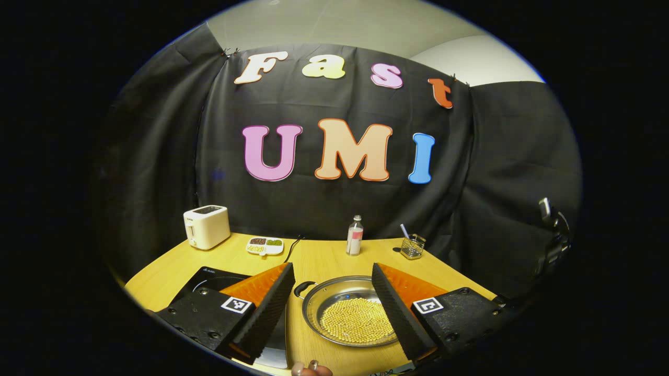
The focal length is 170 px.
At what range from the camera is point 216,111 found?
68.9 cm

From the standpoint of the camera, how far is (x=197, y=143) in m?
0.706

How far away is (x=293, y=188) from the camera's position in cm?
77.0

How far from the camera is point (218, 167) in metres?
0.732

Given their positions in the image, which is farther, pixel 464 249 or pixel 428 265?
pixel 464 249

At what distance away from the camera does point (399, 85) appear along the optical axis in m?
0.744

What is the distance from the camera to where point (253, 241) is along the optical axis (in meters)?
0.640

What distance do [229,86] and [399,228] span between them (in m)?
1.388

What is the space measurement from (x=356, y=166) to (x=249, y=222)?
2.068 feet

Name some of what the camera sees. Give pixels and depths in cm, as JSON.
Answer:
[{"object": "cooktop", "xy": [214, 277], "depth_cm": 30.0}, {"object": "white toaster", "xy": [206, 226], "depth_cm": 47.7}, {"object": "bottle", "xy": [354, 236], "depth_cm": 64.8}, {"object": "small snack tray", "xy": [265, 245], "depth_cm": 62.5}, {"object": "pot", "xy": [355, 310], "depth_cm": 29.8}, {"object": "straw", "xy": [404, 231], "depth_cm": 66.2}]

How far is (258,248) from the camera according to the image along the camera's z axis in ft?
1.948

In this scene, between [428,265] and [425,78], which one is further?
[425,78]

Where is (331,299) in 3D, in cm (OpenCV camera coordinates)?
(-0.9, 30.4, 33.2)

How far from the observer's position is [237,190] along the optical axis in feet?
2.470

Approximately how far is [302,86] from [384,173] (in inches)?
26.17

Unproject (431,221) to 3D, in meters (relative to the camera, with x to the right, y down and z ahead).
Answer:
(0.569, 0.207, 0.858)

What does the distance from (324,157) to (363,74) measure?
601 mm
